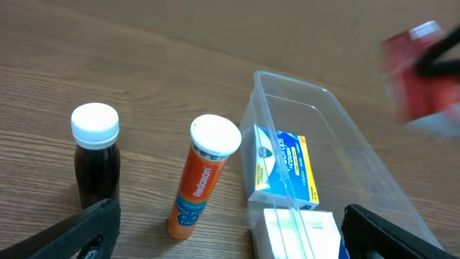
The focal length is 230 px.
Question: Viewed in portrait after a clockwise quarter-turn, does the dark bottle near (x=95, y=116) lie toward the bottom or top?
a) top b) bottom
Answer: a

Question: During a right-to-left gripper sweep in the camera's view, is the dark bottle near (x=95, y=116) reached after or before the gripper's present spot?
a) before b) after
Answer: b

